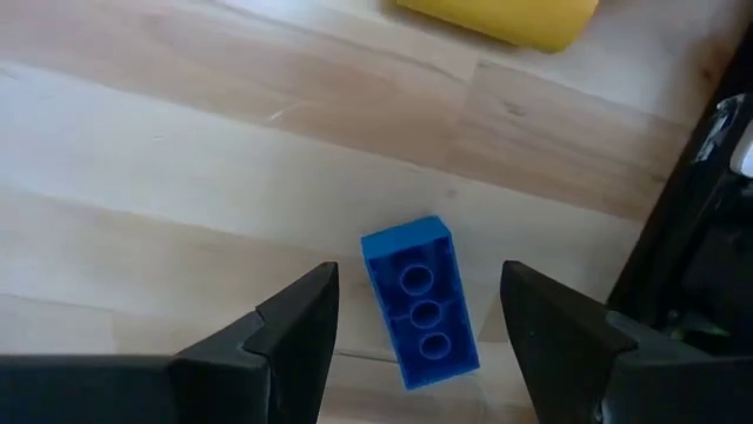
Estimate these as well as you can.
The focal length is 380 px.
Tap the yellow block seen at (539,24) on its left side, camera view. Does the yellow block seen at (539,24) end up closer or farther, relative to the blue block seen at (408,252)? Farther.
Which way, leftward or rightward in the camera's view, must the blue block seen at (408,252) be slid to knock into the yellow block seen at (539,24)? Rightward.
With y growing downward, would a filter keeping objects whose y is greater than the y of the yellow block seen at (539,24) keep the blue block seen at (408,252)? Yes.
